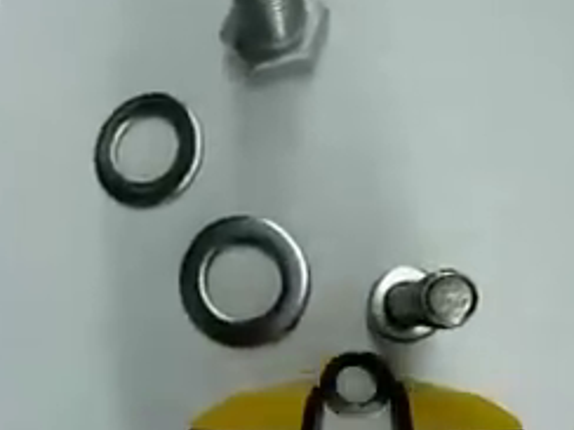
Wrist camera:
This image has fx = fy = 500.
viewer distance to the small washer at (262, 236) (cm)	13.9
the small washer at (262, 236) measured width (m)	0.037
